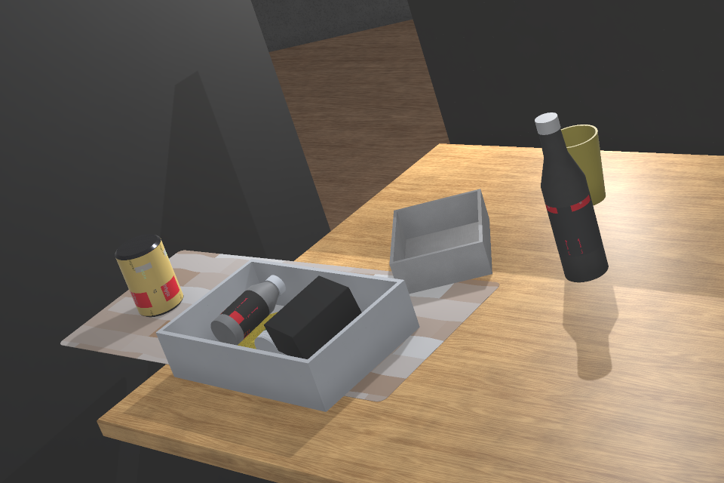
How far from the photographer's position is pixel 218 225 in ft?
8.664

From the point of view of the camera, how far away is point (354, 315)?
75.91 inches

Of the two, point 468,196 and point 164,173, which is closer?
point 468,196

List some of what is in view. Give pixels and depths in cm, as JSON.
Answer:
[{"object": "bottle", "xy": [247, 311], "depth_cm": 201.9}, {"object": "bin", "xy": [439, 235], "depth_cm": 220.5}]

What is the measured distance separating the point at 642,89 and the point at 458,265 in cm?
44.1

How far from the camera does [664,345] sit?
1767 millimetres

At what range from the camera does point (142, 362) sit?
99.84 inches

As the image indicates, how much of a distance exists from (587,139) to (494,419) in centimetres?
58.0

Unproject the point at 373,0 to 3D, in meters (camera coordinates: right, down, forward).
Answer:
(0.045, -0.923, 5.620)

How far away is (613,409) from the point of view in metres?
1.682

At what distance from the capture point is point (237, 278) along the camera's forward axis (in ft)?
6.986

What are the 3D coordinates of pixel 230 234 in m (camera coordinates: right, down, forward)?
(-0.239, -0.013, 2.664)

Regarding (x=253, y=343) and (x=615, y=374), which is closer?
(x=615, y=374)

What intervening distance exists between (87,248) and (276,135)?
1.548ft

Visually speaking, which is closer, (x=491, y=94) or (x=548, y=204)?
(x=548, y=204)

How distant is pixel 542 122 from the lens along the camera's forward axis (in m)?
1.876

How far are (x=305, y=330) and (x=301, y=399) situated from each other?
0.089 metres

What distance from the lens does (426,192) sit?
7.751ft
